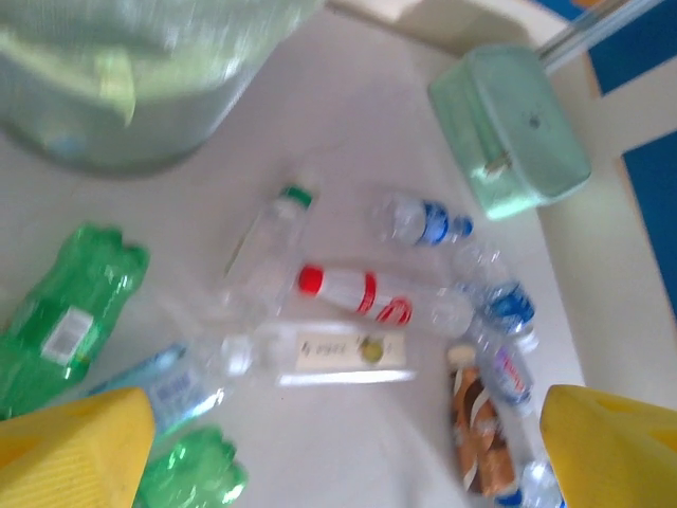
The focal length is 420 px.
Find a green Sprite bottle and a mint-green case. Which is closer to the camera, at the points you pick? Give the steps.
Green Sprite bottle: at (59, 328), depth ≈ 27.0 cm
Mint-green case: at (518, 150), depth ≈ 59.6 cm
Depths: 27.0 < 59.6
Answer: green Sprite bottle
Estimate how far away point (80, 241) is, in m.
0.302
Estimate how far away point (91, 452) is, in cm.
7.3
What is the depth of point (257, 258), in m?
0.382
